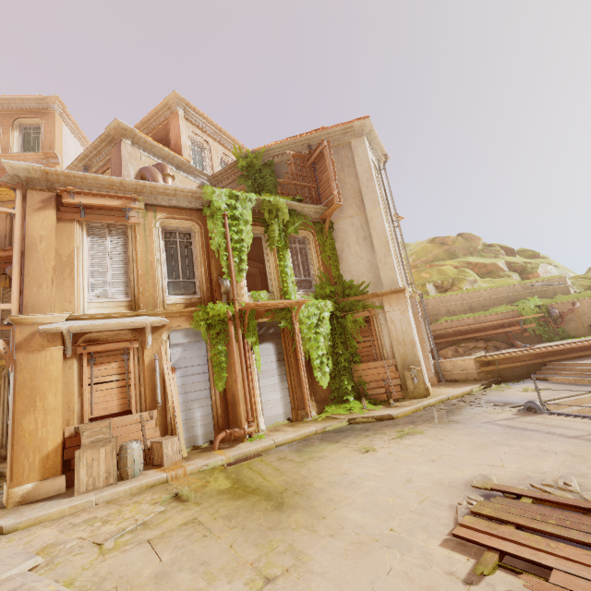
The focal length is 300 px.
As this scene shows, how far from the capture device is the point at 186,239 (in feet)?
37.3

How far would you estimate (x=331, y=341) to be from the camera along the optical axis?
12.5 metres

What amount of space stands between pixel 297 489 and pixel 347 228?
1105 cm

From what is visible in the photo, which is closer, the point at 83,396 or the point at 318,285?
the point at 83,396

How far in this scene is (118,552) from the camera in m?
4.62

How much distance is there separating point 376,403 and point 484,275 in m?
19.6

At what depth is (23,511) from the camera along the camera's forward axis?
6551mm

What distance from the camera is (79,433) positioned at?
316 inches

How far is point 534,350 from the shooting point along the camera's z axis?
42.7 feet

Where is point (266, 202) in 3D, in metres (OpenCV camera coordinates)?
(-1.22, -3.88, 12.36)

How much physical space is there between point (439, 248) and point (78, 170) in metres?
29.7

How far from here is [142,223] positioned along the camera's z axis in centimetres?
1030

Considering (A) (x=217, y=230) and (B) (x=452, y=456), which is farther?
(A) (x=217, y=230)

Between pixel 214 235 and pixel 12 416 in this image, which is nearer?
pixel 12 416

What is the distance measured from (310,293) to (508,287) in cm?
1310

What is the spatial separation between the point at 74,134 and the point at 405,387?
26.7m

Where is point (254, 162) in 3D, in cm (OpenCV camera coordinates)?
(-210, -676, 1507)

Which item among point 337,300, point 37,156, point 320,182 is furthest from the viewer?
point 37,156

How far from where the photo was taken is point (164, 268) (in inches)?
415

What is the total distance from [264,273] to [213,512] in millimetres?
14504

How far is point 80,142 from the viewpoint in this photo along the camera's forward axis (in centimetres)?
2172

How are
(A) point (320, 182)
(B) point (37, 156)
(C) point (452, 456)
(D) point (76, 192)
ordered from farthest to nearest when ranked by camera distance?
(B) point (37, 156), (A) point (320, 182), (D) point (76, 192), (C) point (452, 456)

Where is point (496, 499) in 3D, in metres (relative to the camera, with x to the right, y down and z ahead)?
(2.86, 2.90, 4.21)
